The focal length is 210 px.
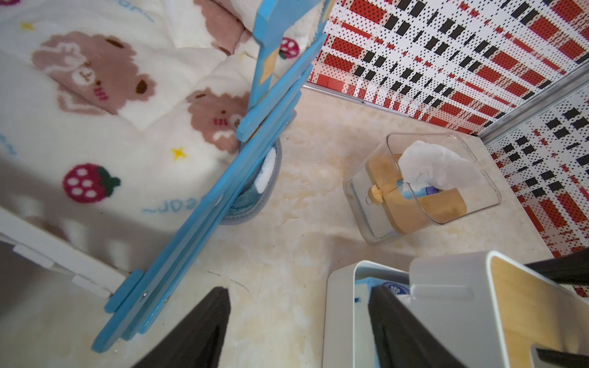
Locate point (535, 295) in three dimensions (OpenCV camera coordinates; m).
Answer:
(0.163, 0.073, 0.141)

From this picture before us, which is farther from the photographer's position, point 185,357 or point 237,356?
point 237,356

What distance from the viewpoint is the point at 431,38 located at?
0.428 metres

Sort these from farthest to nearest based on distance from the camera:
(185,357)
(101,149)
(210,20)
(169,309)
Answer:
(210,20) > (169,309) > (101,149) > (185,357)

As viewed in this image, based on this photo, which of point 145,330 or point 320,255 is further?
point 320,255

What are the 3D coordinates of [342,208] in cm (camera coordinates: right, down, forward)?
(6.8, 3.9, 31.9)

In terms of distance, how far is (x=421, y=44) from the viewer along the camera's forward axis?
437 mm

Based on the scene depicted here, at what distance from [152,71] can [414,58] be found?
50.7cm

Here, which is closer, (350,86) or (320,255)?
(320,255)

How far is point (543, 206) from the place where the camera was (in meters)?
0.557

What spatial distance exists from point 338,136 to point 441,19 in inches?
11.56

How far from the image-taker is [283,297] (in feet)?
0.762

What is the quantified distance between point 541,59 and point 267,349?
0.783 meters

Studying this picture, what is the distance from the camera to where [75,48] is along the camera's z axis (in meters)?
0.166

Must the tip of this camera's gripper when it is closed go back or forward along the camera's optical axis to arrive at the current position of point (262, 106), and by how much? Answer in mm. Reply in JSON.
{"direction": "forward", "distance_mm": 57}

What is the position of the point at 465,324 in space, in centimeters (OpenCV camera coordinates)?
(10.6, 8.5, 13.1)

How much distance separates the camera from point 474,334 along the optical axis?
12.5cm

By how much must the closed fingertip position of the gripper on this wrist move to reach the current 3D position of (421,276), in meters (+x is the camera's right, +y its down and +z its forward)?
(0.098, 0.020, 0.069)

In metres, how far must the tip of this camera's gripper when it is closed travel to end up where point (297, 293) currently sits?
0.160

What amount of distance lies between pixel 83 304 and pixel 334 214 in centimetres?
27.5

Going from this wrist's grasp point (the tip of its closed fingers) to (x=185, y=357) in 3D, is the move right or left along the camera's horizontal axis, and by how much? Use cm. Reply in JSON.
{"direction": "left", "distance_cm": 3.4}

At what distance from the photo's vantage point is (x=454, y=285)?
0.470ft

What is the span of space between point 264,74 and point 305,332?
238 mm

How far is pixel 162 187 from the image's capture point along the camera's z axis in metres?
0.160

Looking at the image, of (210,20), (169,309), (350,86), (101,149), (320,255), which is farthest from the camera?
(350,86)

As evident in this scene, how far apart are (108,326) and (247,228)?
6.09 inches

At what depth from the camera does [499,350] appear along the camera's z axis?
114 millimetres
